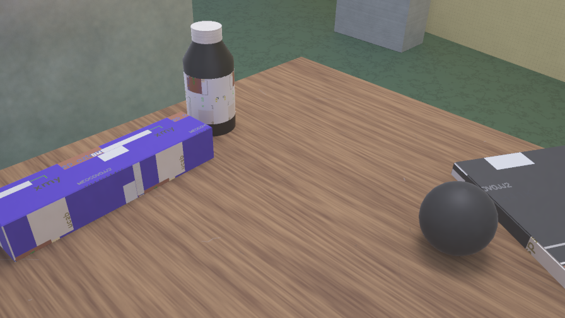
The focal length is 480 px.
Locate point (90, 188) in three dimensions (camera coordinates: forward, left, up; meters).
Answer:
(0.380, 0.151, -0.024)

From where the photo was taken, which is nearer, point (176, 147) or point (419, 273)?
point (419, 273)

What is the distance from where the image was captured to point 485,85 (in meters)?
2.34

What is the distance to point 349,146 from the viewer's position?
0.50 meters

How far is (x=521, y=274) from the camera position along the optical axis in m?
0.36

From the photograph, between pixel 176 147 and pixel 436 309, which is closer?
pixel 436 309

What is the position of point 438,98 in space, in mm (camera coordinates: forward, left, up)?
(2204, -713, 275)

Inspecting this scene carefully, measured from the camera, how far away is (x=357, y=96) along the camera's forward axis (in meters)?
0.60

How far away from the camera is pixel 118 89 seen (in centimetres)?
82.5

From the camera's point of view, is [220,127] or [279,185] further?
[220,127]

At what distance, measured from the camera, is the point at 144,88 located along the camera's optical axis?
2.829ft

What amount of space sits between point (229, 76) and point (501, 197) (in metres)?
0.28

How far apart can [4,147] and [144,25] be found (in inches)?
11.52

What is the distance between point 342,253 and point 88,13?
57.8 centimetres

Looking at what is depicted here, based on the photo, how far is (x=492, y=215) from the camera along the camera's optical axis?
0.35 m

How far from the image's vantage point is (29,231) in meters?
0.35

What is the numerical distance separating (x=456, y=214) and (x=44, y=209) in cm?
29.9
